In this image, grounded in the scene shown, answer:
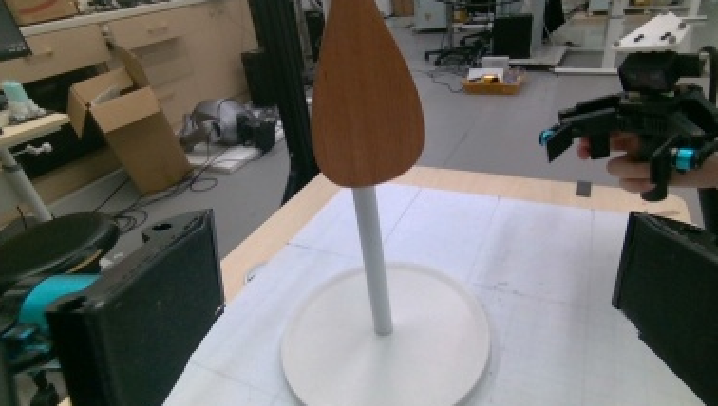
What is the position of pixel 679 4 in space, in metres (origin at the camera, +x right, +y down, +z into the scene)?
(3.510, -2.177, 4.345)

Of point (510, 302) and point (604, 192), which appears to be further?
point (604, 192)

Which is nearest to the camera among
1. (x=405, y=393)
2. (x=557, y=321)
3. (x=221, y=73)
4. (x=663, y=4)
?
(x=405, y=393)

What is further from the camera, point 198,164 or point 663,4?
point 663,4

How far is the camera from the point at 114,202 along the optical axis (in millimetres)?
2224

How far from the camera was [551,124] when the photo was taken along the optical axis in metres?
2.33

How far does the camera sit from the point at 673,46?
1.149 feet

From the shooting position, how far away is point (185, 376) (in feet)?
1.36

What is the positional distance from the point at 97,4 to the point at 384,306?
2916 millimetres

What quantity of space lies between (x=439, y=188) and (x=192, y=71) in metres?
2.75

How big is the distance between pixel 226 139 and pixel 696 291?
2644 millimetres

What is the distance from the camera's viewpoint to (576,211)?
0.56 meters

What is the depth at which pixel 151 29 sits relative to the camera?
8.399 ft

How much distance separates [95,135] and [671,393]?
2848 millimetres

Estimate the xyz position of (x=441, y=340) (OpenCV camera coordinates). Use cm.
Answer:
(8.0, 13.3, 39.3)

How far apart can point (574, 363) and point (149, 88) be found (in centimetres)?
210.5

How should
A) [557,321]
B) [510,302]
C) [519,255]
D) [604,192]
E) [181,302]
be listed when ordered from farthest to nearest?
[604,192], [519,255], [510,302], [557,321], [181,302]

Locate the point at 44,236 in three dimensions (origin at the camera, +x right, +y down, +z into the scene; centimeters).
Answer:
(-81.7, 8.7, 110.1)

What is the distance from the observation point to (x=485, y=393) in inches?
13.88

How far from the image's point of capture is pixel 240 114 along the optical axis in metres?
2.53

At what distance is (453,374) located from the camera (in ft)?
1.18

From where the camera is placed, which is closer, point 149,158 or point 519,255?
point 519,255

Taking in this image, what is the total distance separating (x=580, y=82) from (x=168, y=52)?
2853 mm
